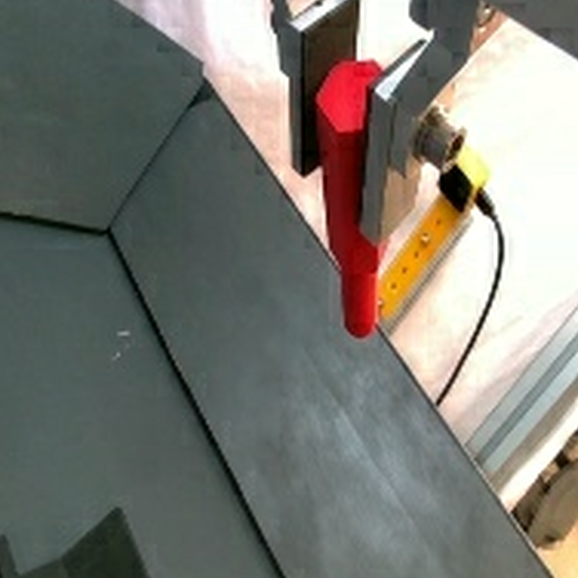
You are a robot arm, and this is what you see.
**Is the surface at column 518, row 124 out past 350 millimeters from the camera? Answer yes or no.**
yes

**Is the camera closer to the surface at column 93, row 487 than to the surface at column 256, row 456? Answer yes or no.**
yes

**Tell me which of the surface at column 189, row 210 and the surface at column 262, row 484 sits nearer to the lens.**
surface at column 262, row 484

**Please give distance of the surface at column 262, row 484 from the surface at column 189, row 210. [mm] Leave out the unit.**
266

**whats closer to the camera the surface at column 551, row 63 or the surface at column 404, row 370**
surface at column 404, row 370

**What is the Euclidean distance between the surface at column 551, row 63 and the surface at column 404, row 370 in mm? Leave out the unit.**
372

